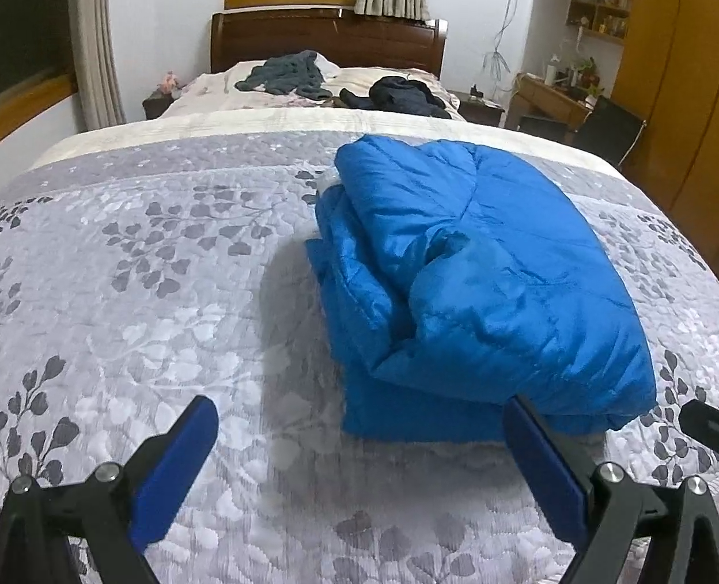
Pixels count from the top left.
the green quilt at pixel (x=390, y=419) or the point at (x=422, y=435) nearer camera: Green quilt not found.
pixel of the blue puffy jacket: (x=479, y=283)
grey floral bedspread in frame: Y.
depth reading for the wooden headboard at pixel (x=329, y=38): 2.304 m.
